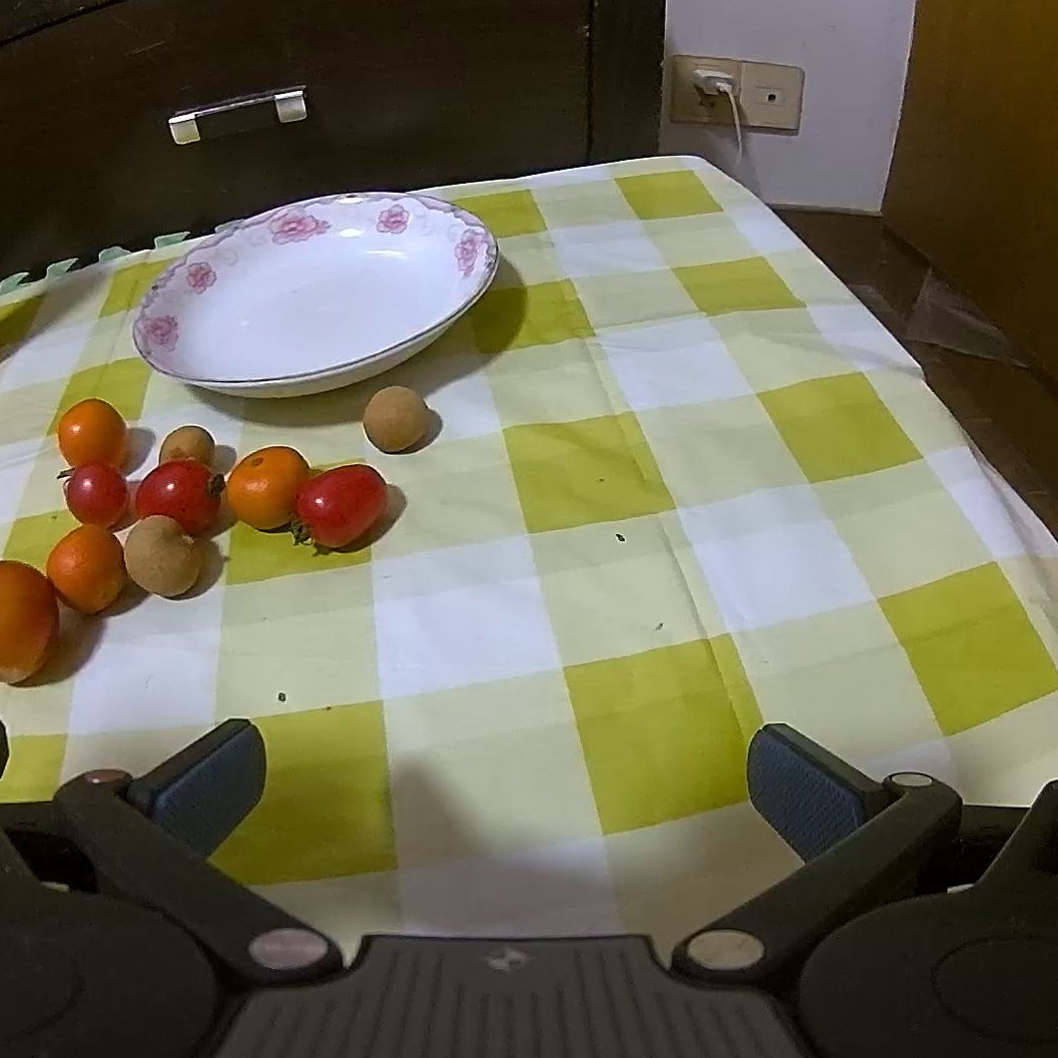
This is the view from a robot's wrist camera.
Input: Should I advise someone starting from the red cherry tomato at (97,491) to search to the right in the image for the metal handle?
Output: yes
Input: Which horizontal direction in the camera image points from the metal handle toward the red cherry tomato at (97,491): right or left?
Output: left
Input: Stretching a string straight from the camera to each, which of the metal handle or the small red tomato at (340,505) needs less string?
Output: the small red tomato
Input: If this photo were mirrored side-to-side, on which side of centre would the small red tomato at (340,505) be: right or left?
Output: right
Input: Starting at the middle of the photo, does the path to the small red tomato at (340,505) head away from or towards the right border?
Output: away from
Input: A robot ignoring depth compares the image sizes of the small red tomato at (340,505) and the metal handle. Would it underestimate or overestimate the true size of the small red tomato at (340,505) relative to the metal handle?
Output: overestimate
